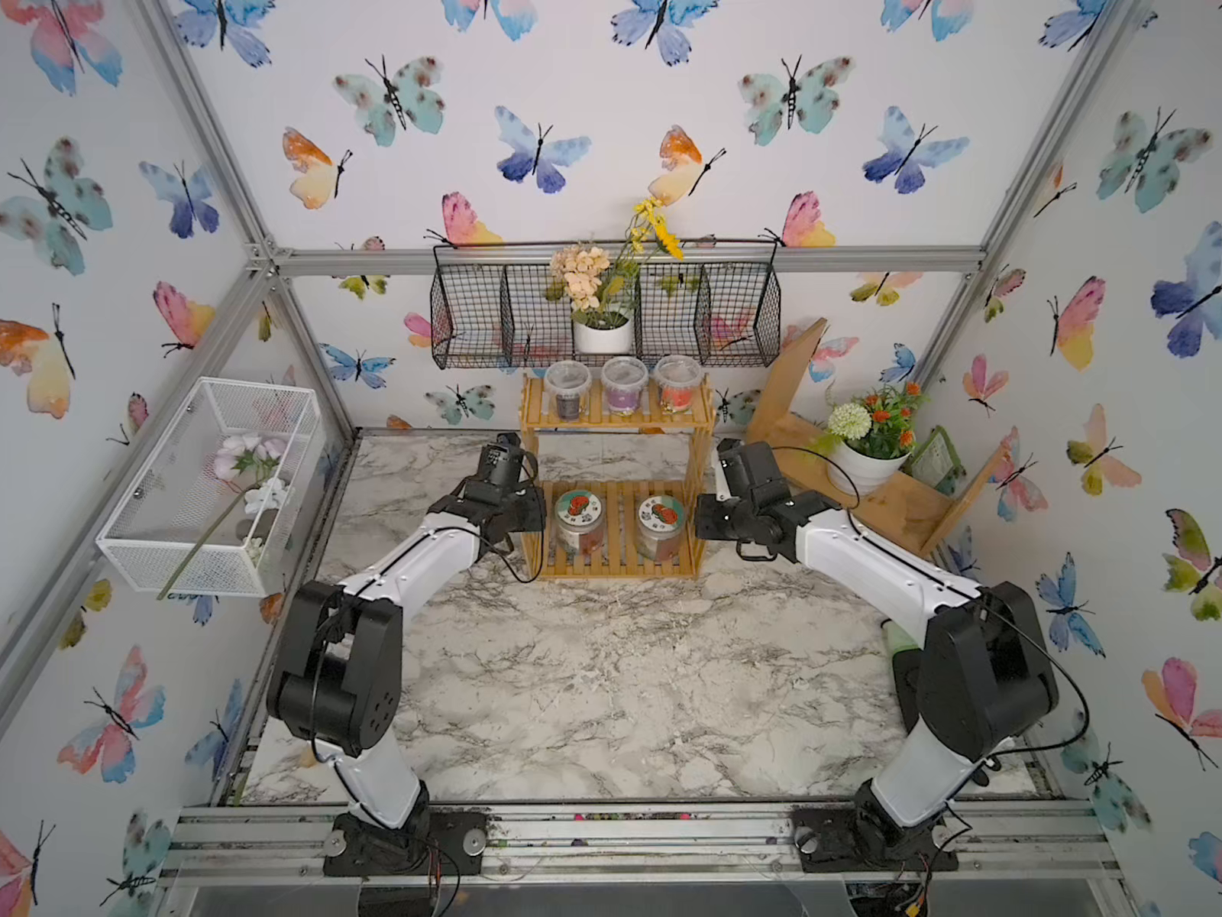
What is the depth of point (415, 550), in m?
0.580
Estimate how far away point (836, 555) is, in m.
0.594
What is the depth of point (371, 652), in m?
0.470
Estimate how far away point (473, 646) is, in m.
0.932
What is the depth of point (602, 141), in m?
0.846
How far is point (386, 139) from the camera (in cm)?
84.3
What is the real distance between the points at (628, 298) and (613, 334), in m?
0.062
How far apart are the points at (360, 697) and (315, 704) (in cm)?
4.1
